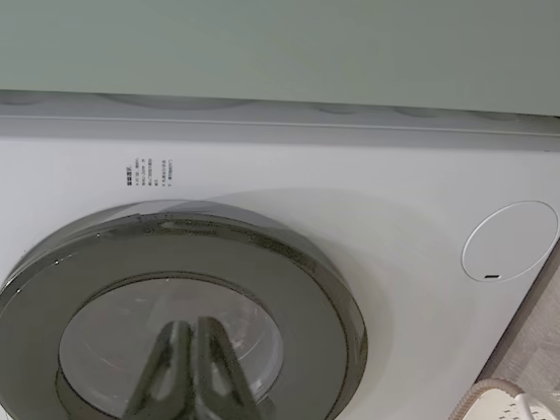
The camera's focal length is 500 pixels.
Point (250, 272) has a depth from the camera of 21.3 inches.
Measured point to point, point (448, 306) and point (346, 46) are 14.5 inches apart.
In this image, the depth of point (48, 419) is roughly 24.1 inches.
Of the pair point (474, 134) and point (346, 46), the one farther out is point (474, 134).
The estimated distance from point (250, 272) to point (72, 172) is 8.5 inches.
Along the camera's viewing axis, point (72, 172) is 18.3 inches out.
